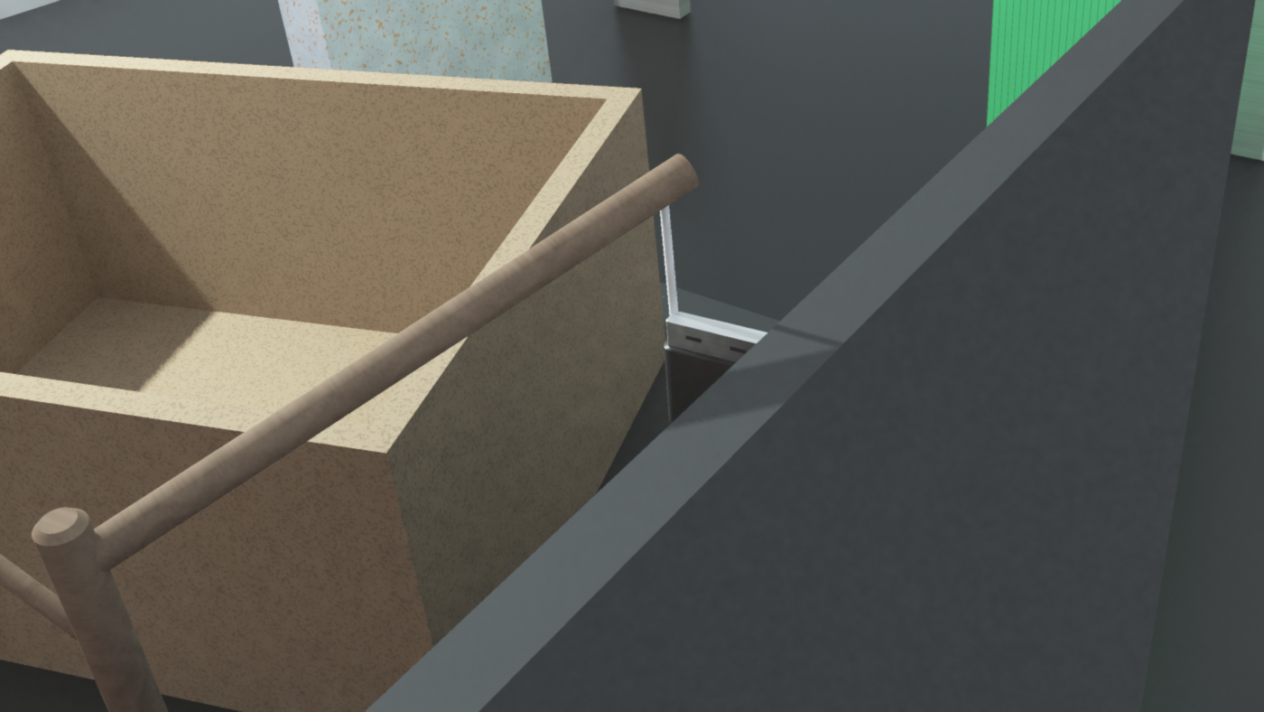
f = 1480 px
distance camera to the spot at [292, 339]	905 millimetres
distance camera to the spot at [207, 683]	663 millimetres
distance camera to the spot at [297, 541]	582 millimetres
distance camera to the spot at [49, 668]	699 millimetres
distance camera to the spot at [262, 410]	564 millimetres
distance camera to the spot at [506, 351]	632 millimetres
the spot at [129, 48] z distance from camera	3140 millimetres
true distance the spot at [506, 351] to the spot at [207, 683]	205 millimetres
